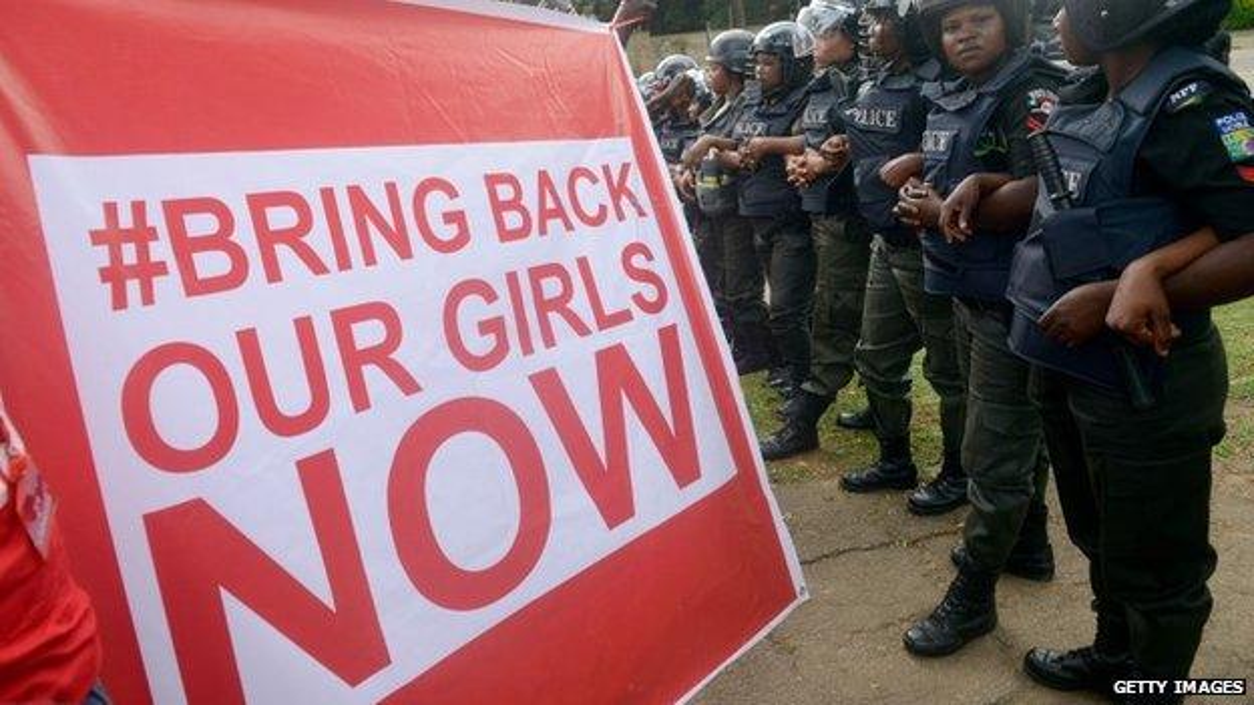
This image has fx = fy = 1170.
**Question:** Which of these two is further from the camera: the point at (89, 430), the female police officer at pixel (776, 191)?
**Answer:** the female police officer at pixel (776, 191)

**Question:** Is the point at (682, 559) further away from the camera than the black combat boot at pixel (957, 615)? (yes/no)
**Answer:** no

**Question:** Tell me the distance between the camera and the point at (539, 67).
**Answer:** 2.25 m

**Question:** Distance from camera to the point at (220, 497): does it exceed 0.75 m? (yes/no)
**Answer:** yes

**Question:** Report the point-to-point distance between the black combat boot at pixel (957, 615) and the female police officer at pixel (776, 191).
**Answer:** 2.28 m

